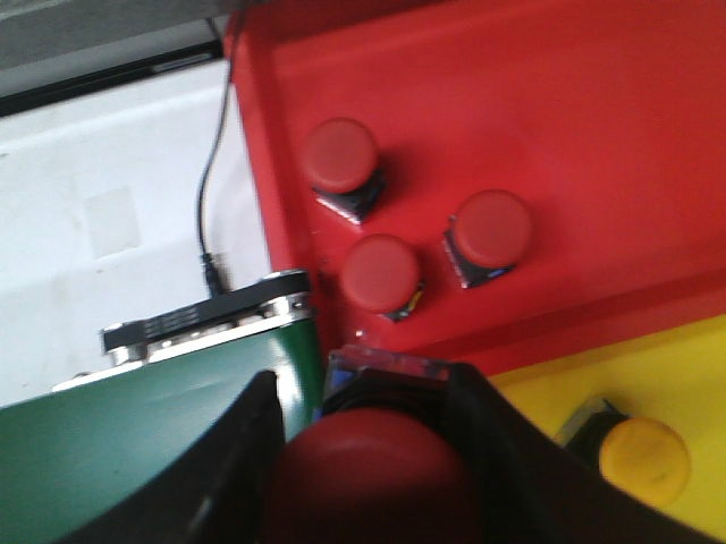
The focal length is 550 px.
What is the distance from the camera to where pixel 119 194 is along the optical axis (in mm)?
364

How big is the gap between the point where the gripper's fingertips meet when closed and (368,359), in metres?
0.013

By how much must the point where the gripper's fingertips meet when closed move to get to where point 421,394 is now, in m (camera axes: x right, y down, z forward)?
(0.010, -0.005, -0.007)

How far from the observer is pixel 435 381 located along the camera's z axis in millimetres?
112

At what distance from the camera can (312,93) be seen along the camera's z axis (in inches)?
14.43

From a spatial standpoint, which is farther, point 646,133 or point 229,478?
point 646,133

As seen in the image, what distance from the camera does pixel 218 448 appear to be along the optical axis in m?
0.083

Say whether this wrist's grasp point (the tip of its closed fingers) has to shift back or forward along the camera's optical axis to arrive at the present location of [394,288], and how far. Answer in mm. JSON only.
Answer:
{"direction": "forward", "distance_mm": 143}

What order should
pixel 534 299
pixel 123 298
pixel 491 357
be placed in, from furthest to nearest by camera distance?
pixel 123 298 > pixel 534 299 > pixel 491 357

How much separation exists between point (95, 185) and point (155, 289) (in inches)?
3.27

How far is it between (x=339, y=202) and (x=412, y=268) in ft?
0.241

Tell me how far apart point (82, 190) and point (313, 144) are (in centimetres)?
18.3

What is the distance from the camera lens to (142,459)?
0.868 feet

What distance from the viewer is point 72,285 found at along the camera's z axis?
35.4 cm

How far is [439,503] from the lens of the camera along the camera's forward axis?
87 millimetres

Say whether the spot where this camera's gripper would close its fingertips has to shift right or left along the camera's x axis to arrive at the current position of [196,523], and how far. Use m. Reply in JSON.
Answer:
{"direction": "left", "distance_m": 0.020}

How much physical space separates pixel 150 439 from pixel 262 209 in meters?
0.135

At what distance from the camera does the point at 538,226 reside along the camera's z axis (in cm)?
33.8

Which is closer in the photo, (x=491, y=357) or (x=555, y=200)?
(x=491, y=357)

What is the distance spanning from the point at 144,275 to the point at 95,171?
0.262 feet

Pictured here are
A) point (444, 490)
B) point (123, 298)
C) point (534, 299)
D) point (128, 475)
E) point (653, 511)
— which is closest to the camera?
point (653, 511)

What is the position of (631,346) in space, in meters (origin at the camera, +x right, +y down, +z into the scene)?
(0.152, 0.049, 0.321)

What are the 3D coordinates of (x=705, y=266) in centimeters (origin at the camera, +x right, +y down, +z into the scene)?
(19.7, 0.4, 32.7)

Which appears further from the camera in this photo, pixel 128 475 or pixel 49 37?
pixel 49 37

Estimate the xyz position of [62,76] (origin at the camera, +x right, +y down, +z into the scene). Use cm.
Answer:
(-19.9, -12.1, 36.8)

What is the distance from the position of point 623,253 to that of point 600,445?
0.416 ft

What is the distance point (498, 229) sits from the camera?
261 millimetres
